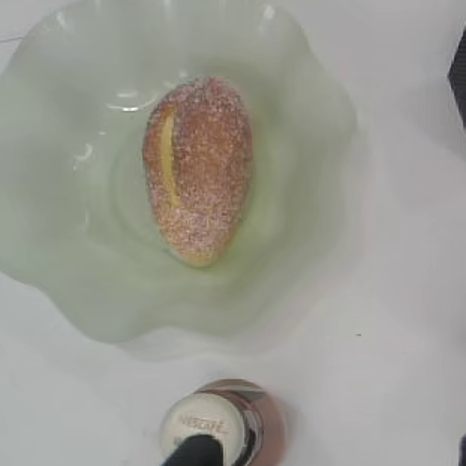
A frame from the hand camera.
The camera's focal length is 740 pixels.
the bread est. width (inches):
2.4
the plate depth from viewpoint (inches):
17.4
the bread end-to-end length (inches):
4.3
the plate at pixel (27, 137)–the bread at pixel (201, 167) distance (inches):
4.6
